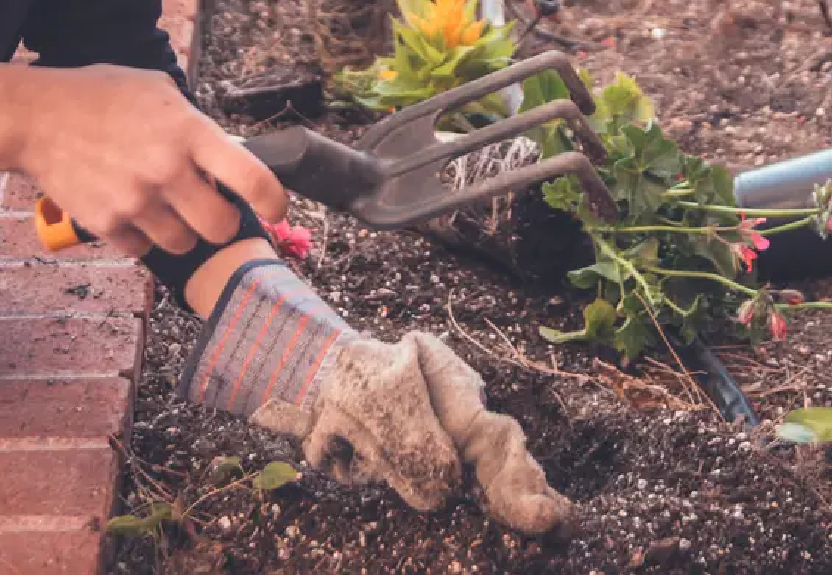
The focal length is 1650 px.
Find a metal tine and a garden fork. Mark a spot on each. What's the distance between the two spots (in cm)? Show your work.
Metal tine: pixel (488, 89), depth ≈ 83.6 cm
Garden fork: pixel (411, 161), depth ≈ 78.2 cm
Offset across the image ≈ 5.6 cm
Depth offset = 83.6 - 78.2 = 5.4 cm
Straight-line distance = √(offset across the image² + depth offset²) = √(5.6² + 5.4²) = 7.8 cm
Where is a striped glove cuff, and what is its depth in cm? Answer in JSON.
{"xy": [264, 344], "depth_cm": 83.7}
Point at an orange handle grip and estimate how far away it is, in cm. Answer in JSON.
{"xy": [58, 227], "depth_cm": 77.0}
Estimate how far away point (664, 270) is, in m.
0.931
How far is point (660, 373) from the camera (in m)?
0.965
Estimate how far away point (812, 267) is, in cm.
103.6
